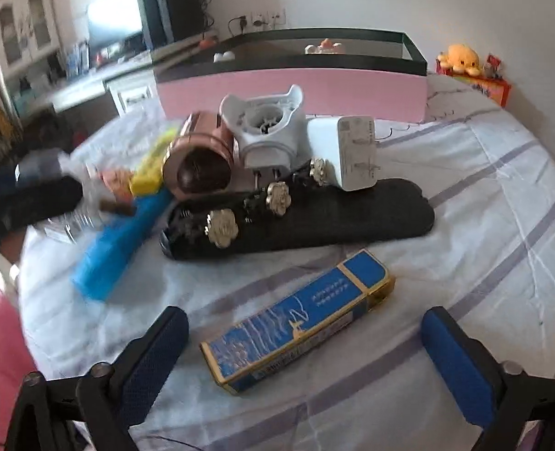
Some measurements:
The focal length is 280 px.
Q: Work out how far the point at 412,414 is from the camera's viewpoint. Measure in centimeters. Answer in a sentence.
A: The point at 412,414 appears at a camera distance of 7.4 centimeters.
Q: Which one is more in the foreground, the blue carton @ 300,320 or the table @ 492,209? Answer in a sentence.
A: Of the blue carton @ 300,320 and the table @ 492,209, the camera is closer to the blue carton.
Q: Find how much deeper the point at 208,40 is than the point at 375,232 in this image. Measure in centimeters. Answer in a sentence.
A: Measured from the camera, the point at 208,40 sits behind the point at 375,232 by 89.0 centimeters.
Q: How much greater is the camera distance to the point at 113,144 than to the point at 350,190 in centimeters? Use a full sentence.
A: The depth of the point at 113,144 minus the depth of the point at 350,190 comes out to 13.1 centimeters.
